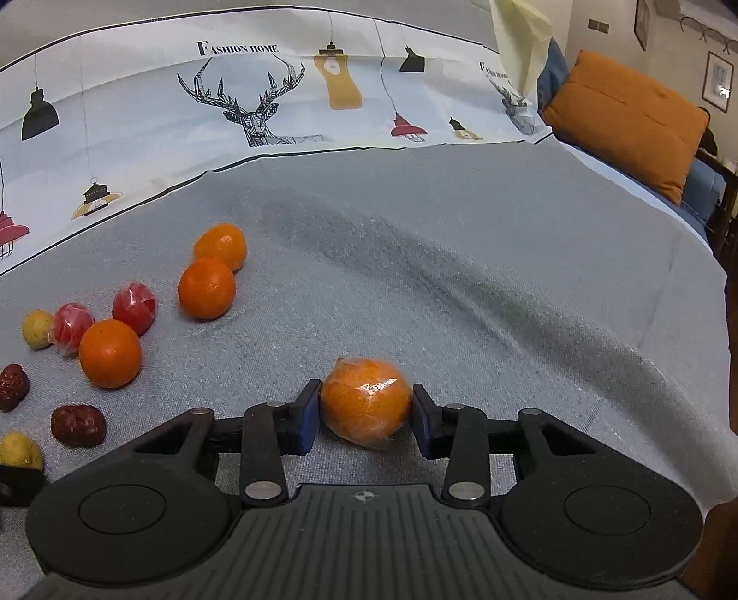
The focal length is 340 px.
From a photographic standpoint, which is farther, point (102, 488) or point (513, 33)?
point (513, 33)

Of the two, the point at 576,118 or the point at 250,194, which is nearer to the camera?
the point at 250,194

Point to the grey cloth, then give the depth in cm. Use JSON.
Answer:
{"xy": [461, 286], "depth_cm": 21.0}

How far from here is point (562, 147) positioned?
66.4 cm

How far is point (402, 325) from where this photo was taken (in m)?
0.189

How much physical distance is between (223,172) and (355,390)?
31.0 centimetres

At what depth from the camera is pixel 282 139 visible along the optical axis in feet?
1.377

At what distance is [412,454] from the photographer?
132 mm

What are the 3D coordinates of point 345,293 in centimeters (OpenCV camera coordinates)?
(-1.2, -1.0, 20.6)

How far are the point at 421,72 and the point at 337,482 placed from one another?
0.665 m

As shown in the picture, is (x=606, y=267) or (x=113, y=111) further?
(x=113, y=111)

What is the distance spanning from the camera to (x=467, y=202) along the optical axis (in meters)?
0.325

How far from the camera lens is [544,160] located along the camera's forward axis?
1.786 feet

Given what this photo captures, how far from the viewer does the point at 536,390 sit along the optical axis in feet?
0.529

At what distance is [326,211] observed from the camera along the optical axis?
0.879 ft

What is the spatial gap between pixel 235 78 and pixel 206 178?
0.188 meters

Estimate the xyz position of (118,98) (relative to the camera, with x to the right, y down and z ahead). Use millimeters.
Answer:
(-310, -265, 286)

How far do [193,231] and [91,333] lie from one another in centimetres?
13.4
